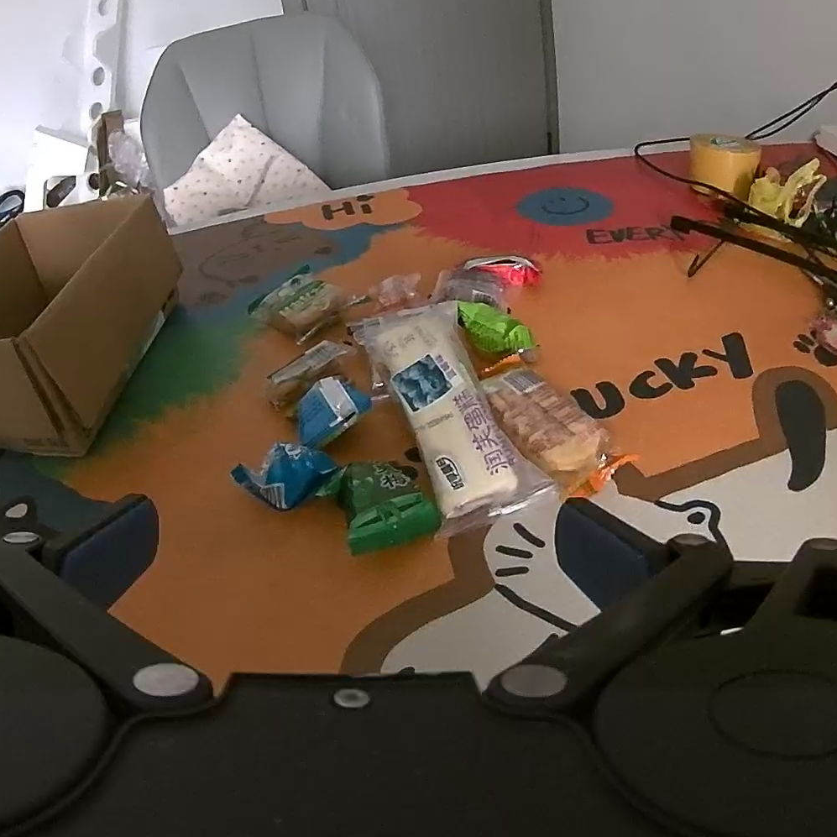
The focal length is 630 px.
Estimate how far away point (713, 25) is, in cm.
98.9
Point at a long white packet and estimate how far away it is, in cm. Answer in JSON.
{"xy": [440, 410], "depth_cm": 31.6}
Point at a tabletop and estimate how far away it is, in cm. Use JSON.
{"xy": [713, 267], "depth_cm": 44.8}
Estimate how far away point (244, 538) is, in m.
0.315
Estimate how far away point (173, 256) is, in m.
0.502
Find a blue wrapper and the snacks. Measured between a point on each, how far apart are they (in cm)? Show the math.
Blue wrapper: at (285, 473), depth: about 31.5 cm
Snacks: at (402, 376), depth: about 33.7 cm
Gap in the image plane: about 7.8 cm
Depth gap = 33.7 - 31.5 = 2.2 cm
Total distance = sqrt(gap in the image plane^2 + depth gap^2) = sqrt(7.8^2 + 2.2^2) = 8.1 cm
